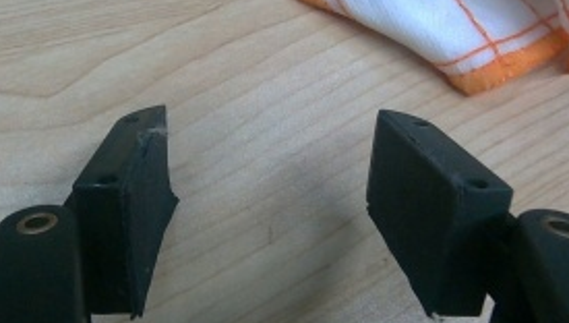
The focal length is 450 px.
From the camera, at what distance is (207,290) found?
10.0 centimetres

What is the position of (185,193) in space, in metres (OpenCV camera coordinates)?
(-0.024, 0.008, 0.108)

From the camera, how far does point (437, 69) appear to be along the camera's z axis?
14.8cm

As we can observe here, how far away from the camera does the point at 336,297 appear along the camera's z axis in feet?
0.350

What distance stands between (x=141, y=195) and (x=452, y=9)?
0.364ft

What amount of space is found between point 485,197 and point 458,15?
85 millimetres

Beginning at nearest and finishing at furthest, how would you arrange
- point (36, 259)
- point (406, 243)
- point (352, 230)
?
point (36, 259) < point (406, 243) < point (352, 230)

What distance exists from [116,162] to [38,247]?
0.059ft

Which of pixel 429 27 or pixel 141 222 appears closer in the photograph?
pixel 141 222

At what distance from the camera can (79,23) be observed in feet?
0.403

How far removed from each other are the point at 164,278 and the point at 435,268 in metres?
0.056

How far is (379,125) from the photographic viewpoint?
0.310 feet

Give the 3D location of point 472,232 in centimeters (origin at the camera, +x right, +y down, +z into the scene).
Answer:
(2.9, 1.1, 7.4)

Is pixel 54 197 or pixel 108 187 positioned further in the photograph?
pixel 54 197

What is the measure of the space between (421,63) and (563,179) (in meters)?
0.052

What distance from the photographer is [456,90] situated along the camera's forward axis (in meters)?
0.146

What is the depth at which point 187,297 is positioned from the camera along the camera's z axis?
0.098 meters

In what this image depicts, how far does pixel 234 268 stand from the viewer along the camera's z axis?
0.104 m

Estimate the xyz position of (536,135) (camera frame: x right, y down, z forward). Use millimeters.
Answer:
(75, -8, 145)

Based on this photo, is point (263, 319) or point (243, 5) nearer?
point (263, 319)

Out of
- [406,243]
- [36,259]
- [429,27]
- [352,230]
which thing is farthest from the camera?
[429,27]

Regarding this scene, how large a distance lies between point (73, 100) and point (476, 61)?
0.115 metres

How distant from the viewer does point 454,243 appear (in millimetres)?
75
